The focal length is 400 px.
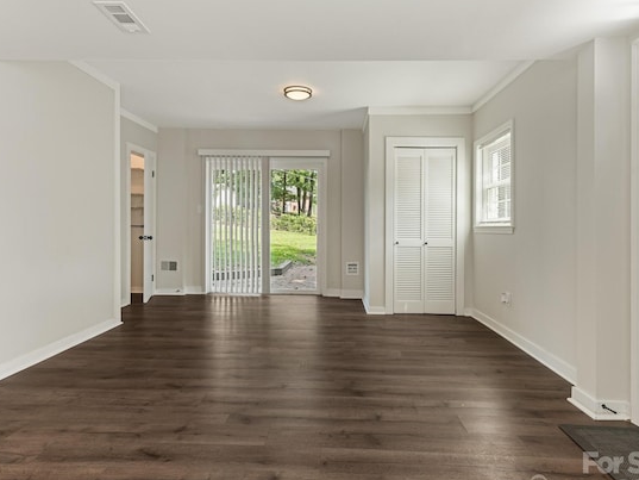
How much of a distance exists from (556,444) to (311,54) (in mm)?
2658

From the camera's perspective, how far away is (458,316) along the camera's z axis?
510cm

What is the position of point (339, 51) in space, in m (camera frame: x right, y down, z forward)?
(0.13, -1.21, 2.57)

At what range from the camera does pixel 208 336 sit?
4.16 m

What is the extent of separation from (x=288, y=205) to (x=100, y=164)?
10.1 ft

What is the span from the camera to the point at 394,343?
12.8ft

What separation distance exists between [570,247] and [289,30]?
2449 mm

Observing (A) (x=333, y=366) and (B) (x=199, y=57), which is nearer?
(B) (x=199, y=57)

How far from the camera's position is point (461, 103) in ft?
16.1

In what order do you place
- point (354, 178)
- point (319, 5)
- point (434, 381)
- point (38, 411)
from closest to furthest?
1. point (319, 5)
2. point (38, 411)
3. point (434, 381)
4. point (354, 178)

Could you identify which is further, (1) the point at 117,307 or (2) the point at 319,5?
(1) the point at 117,307

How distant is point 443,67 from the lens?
12.3ft

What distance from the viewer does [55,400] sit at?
2609 millimetres

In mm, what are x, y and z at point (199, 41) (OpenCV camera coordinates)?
(-722, -1197, 2421)

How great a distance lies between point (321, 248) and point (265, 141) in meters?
1.96

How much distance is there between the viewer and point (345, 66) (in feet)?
12.4

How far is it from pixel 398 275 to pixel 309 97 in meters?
2.46

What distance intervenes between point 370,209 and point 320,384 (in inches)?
110

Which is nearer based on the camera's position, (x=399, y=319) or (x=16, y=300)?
(x=16, y=300)

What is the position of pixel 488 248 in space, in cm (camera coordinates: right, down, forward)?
(192, 9, 456)

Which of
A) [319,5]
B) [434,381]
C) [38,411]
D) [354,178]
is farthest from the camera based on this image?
[354,178]

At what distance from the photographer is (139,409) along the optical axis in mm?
2488

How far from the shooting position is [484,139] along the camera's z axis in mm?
4622
